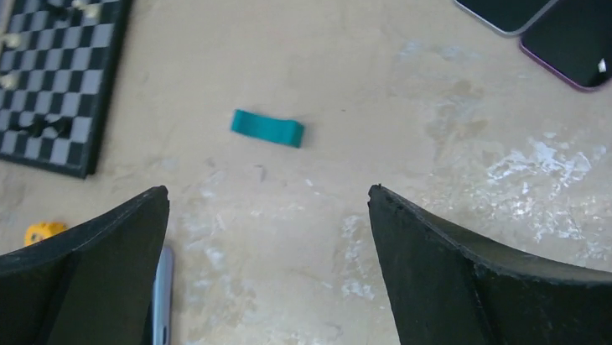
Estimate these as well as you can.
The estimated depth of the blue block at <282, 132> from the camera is 37.0 cm.
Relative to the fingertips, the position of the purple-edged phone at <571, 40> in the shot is higher.
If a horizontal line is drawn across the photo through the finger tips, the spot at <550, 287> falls below it.
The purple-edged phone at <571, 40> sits 29.7 cm from the gripper's fingertips.
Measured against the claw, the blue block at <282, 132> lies right.
